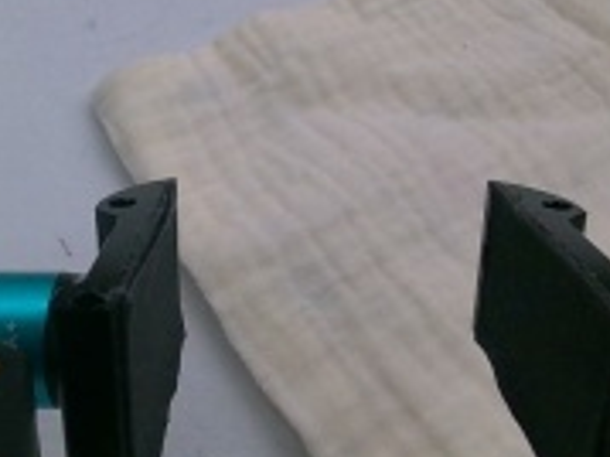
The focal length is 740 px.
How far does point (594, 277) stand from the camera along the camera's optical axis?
3.13 inches

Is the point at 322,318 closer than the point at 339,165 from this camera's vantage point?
Yes

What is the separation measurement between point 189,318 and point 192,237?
2.1cm

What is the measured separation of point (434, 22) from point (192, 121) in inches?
3.43

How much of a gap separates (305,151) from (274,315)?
0.157ft

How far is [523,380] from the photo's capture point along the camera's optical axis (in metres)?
0.093

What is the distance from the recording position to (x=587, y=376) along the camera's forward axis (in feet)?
0.256

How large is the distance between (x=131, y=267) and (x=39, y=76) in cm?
13.1

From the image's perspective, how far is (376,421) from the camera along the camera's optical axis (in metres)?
0.158

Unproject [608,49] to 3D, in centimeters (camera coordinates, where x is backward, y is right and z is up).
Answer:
(-23.8, 9.5, 5.7)

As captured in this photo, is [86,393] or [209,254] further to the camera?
[209,254]

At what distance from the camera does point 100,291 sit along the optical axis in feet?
0.239

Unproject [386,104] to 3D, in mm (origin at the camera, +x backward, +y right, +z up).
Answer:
(-207, 22, 35)

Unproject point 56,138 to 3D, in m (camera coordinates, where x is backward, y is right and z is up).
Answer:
(-0.180, -0.062, 0.022)

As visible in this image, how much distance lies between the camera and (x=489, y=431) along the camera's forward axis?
161 mm

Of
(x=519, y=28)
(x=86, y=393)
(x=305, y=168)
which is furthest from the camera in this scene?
(x=519, y=28)

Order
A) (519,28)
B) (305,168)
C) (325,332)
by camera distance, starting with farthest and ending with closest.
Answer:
(519,28) → (305,168) → (325,332)

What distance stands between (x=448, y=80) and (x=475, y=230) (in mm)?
51

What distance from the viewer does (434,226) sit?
0.615 ft

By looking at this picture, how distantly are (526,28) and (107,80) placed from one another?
131 mm

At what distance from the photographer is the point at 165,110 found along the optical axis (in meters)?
0.191

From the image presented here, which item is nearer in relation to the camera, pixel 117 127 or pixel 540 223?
pixel 540 223

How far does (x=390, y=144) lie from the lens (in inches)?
7.85
